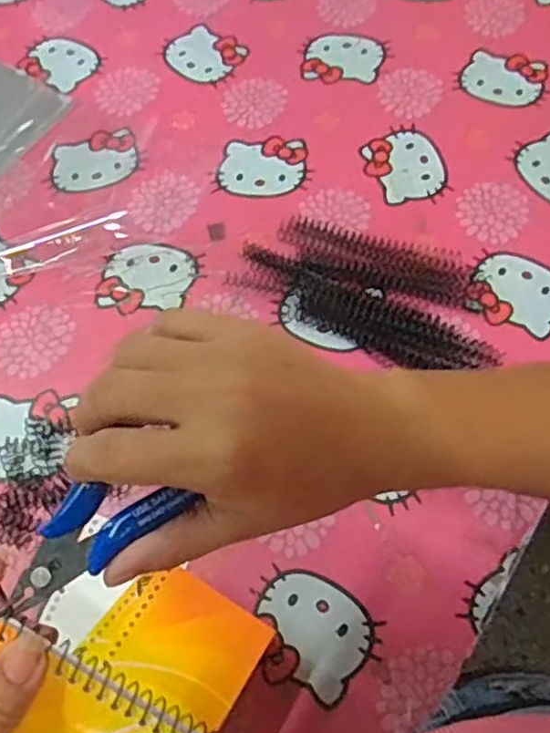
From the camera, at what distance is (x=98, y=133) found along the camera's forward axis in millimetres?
665

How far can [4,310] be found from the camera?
0.573 meters

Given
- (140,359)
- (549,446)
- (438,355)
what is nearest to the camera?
(140,359)

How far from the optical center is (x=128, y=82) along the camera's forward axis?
69.7cm

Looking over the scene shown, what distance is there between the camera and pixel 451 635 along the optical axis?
0.442 meters

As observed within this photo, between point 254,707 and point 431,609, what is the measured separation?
133 millimetres

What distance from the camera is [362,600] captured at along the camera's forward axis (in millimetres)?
455

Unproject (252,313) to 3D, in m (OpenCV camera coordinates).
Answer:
(-0.019, -0.044, 0.562)

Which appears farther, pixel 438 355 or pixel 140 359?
pixel 438 355

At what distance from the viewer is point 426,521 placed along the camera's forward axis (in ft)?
1.569

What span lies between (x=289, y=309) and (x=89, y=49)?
391 mm

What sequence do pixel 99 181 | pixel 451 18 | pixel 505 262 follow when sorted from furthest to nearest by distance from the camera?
pixel 451 18, pixel 99 181, pixel 505 262

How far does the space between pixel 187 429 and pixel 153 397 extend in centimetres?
1.8

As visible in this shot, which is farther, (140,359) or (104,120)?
(104,120)

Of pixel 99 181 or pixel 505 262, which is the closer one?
pixel 505 262

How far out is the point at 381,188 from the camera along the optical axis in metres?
0.623

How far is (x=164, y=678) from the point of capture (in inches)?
15.17

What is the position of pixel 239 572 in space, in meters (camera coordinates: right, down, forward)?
(-0.025, 0.143, 0.463)

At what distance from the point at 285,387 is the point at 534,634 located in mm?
1211

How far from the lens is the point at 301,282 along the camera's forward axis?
0.566 metres

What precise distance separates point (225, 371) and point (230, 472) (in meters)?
0.037

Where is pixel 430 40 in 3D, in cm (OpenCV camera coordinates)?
(16.2, -33.9, 71.5)

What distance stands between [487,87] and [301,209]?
238mm
